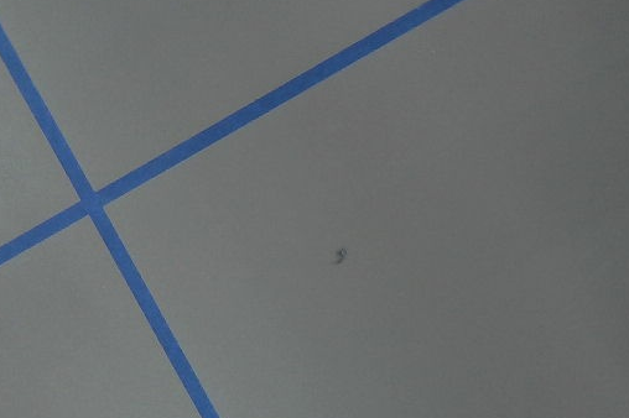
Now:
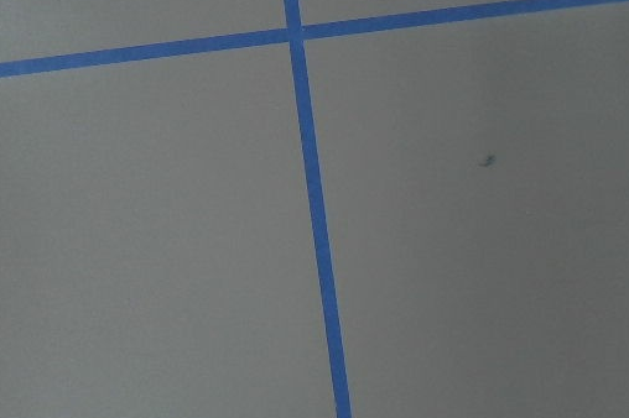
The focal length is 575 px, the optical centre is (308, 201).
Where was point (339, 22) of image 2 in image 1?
[131, 174]
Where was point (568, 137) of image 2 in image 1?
[416, 198]
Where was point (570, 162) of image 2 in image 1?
[428, 224]
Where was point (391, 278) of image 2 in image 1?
[290, 415]
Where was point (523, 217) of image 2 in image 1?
[400, 300]
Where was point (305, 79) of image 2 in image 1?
[120, 247]
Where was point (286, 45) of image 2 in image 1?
[87, 218]
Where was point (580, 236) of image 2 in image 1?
[469, 297]
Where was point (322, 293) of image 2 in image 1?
out of view
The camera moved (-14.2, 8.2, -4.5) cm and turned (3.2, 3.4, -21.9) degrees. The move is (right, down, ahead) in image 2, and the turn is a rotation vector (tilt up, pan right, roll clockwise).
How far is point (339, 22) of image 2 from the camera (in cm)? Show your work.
In image 1: (131, 174)
Lens distortion: small
Without the rotation = (131, 174) rotated by (-3.2, -3.4, 21.9) degrees = (112, 134)
Shift in x = 112 − 339 = -227 px
Pixels from centre = 112 − 308 = -196 px
Depth = (focal length × move right − pixels from centre × move ahead) / shift = (575 × (-14.2) − (-196) × (-4.5)) / (-227) = (-8165 − 882) / (-227) = -9047 / (-227) = 39.9 cm
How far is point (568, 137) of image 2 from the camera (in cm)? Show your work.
In image 1: (416, 198)
Lens distortion: small
Without the rotation = (416, 198) rotated by (-3.2, -3.4, 21.9) degrees = (369, 263)
Shift in x = 369 − 568 = -199 px
Pixels from centre = 369 − 308 = 61 px
Depth = (focal length × move right − pixels from centre × move ahead) / shift = (575 × (-14.2) − 61 × (-4.5)) / (-199) = (-8165 − (-274.5)) / (-199) = -7890.5 / (-199) = 39.7 cm
